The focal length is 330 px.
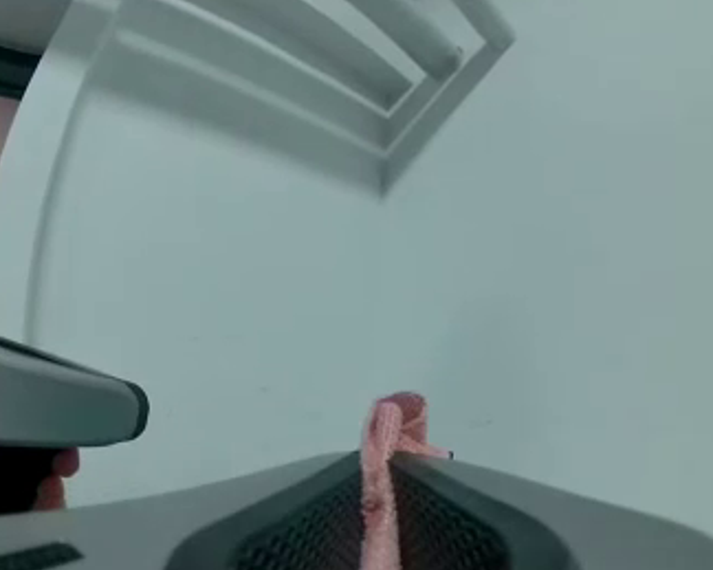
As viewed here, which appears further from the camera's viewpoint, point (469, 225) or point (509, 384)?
point (469, 225)

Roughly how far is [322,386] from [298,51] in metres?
1.088

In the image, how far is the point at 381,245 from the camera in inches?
45.69

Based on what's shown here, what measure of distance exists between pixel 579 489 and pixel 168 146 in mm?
1249

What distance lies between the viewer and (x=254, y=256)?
0.869 m

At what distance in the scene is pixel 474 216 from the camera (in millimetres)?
895

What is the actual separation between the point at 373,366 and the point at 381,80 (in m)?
1.050

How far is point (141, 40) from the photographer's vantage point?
673 millimetres

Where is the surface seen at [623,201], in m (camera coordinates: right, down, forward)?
(0.588, -0.192, 0.593)

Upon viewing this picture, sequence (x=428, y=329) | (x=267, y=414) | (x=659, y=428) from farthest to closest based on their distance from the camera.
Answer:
(x=428, y=329) → (x=267, y=414) → (x=659, y=428)

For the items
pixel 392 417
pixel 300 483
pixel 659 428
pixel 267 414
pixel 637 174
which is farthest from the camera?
pixel 267 414

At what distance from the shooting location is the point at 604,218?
62.7 centimetres

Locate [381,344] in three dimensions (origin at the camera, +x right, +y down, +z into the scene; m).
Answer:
(0.083, 0.200, 1.101)

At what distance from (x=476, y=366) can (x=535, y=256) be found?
32.6cm

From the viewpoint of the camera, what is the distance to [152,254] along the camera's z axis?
0.699 meters

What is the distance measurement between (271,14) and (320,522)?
1.236m

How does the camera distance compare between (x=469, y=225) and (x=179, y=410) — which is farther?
(x=469, y=225)

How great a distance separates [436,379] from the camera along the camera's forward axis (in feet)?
3.012

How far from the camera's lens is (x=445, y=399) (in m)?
0.885

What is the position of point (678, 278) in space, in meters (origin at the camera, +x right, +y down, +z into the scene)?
(0.645, -0.018, 0.494)

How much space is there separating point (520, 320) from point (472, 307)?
0.144 m

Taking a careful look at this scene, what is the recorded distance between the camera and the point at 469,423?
2.684 ft

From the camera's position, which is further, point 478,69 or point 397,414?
point 478,69
